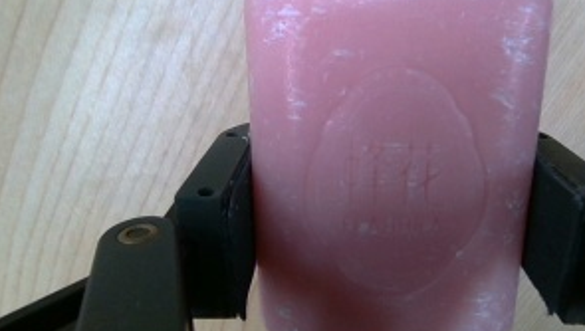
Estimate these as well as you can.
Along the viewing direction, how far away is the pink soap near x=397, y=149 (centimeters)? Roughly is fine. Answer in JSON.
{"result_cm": 7}
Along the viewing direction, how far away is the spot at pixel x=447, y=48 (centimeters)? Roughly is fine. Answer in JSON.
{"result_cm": 6}
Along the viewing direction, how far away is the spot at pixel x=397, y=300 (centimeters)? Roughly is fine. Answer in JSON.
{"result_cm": 8}
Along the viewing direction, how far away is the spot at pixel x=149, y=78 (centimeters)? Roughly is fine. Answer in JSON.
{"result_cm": 14}
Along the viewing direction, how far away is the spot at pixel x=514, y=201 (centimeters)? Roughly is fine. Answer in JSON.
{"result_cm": 7}
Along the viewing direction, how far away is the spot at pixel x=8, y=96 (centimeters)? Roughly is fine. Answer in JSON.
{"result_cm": 15}
